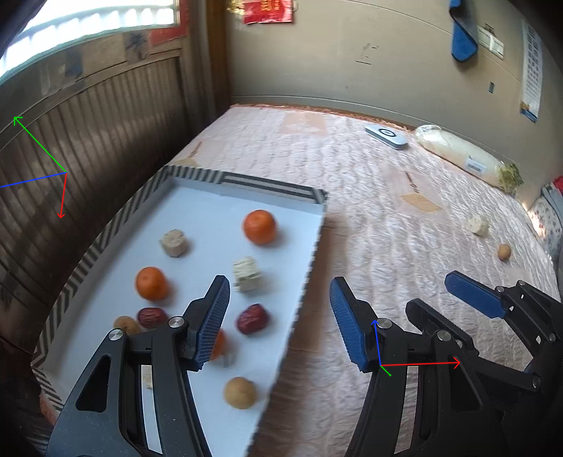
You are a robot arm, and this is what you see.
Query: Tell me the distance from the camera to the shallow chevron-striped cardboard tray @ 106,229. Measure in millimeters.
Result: Approximately 188 millimetres.
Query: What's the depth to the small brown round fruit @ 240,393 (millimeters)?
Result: Approximately 113 millimetres.
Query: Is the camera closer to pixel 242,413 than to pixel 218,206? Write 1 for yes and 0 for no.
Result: 1
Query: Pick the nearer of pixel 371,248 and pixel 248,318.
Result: Pixel 248,318.
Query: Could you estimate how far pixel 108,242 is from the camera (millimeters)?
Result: Approximately 194 millimetres.
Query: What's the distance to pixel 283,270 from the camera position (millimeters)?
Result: Approximately 202 millimetres.
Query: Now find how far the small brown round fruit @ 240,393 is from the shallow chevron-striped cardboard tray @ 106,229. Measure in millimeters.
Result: Approximately 216 millimetres.
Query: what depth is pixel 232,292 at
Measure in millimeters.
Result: Approximately 186 millimetres.
